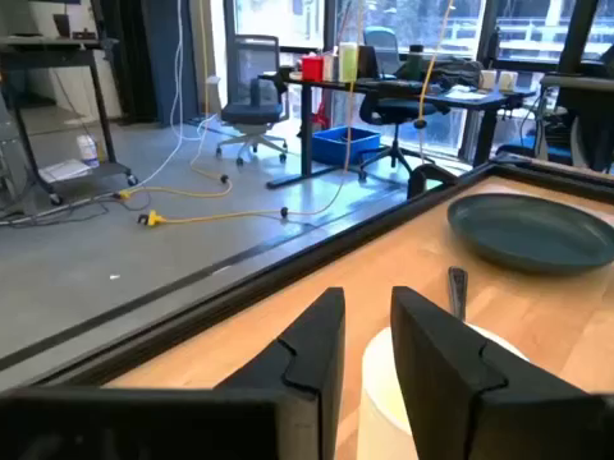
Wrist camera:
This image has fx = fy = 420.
plate (x, y)	(x=535, y=234)
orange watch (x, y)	Not in frame
the point at (x=223, y=147) depth (feet)	12.6
